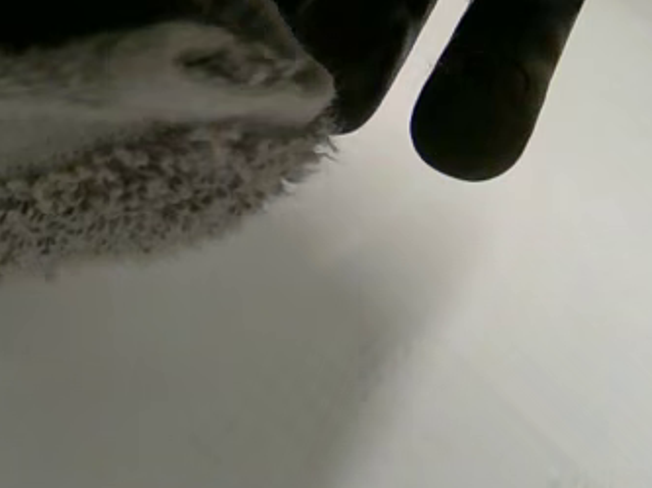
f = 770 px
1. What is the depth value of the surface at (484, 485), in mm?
162 mm
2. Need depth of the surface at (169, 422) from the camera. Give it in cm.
13.9 cm
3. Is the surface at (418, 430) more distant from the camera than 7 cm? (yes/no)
yes
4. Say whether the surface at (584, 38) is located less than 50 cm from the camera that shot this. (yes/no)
yes
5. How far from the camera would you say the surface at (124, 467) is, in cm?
12.9 cm
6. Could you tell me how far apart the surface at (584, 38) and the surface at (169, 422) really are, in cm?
34.3 cm
